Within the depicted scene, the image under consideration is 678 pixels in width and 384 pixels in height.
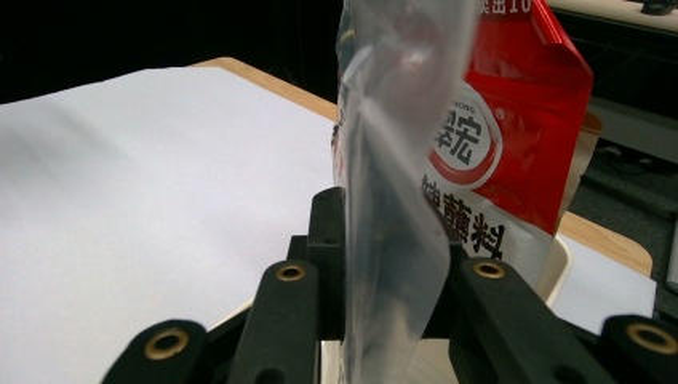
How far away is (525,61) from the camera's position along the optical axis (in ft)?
0.47

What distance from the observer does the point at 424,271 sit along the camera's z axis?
0.229ft

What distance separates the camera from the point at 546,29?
4.95 inches

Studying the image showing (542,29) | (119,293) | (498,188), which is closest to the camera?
(542,29)

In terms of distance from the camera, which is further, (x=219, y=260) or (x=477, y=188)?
(x=219, y=260)

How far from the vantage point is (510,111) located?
15.7 centimetres

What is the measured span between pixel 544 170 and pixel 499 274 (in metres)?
0.10

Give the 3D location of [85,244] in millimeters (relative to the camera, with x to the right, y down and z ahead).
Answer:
(-235, 48, 321)

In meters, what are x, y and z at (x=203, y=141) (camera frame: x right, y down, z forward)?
(-0.179, -0.067, 0.461)

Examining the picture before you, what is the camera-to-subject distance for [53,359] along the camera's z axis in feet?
0.80

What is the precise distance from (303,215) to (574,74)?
0.28 metres

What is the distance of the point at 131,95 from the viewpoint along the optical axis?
54.9 centimetres

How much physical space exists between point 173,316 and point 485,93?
27.1cm

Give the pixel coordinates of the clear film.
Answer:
(390, 160)

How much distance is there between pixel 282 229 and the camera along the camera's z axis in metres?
0.35

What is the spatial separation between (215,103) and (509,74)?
487 millimetres

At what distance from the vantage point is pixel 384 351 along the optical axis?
76 mm

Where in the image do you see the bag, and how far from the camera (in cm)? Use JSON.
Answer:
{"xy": [510, 151], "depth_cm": 16.3}
